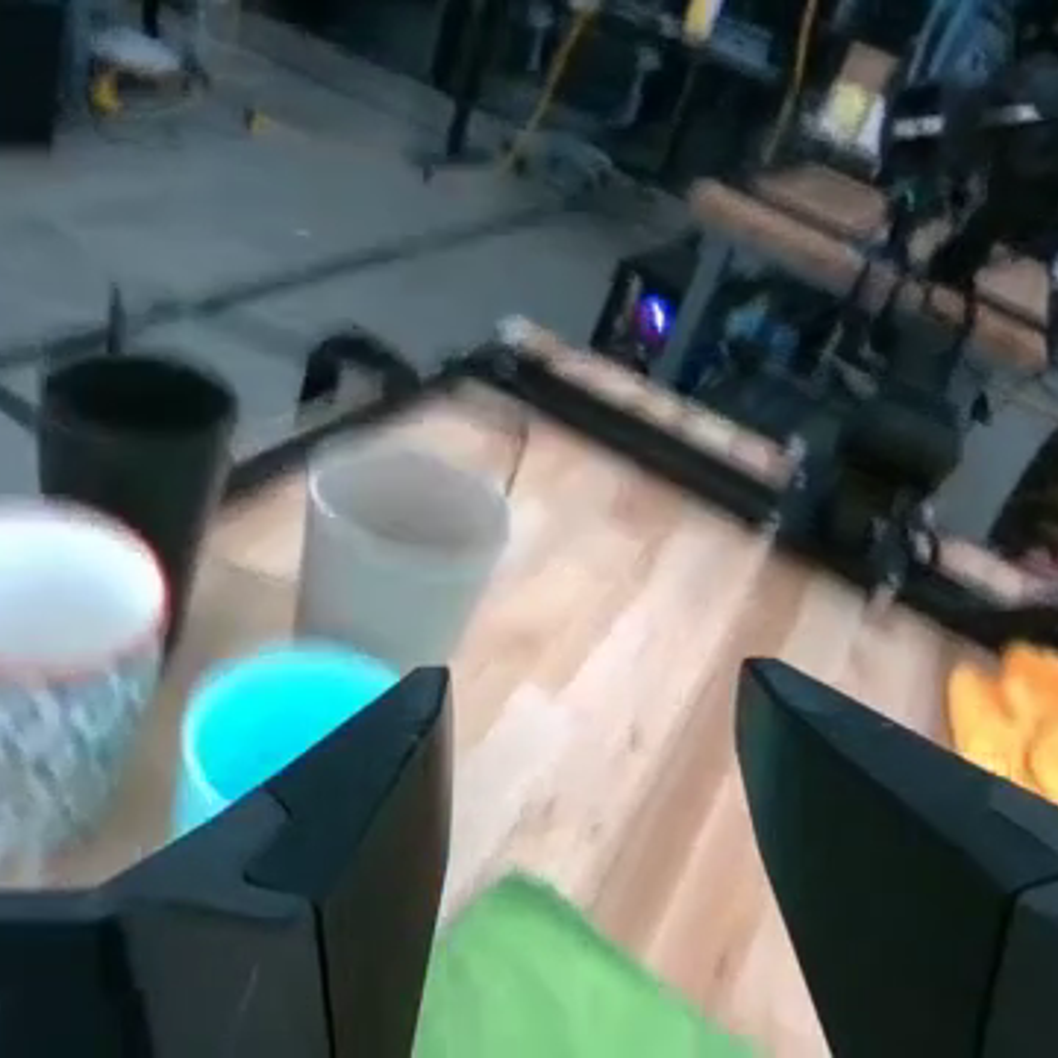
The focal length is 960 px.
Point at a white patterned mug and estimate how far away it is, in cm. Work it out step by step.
Pixel: (27, 589)
Endpoints: (24, 501), (24, 859)
Size in the image = 859 - 501 = 358 px
Physical size ≈ 12.8 cm
Depth = focal length * physical size / size in the image = 960 * 12.8 / 358 = 34.3 cm
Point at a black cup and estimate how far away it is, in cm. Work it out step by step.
Pixel: (104, 439)
Endpoints: (40, 483), (215, 508)
Size in the image = sqrt((215 - 40)^2 + (508 - 483)^2) = 177 px
Physical size ≈ 6.6 cm
Depth = focal length * physical size / size in the image = 960 * 6.6 / 177 = 35.8 cm
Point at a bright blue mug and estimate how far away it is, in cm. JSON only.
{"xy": [274, 695], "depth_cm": 33.7}
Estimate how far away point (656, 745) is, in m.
0.57
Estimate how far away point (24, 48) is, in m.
3.13
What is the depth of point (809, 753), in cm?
8.5
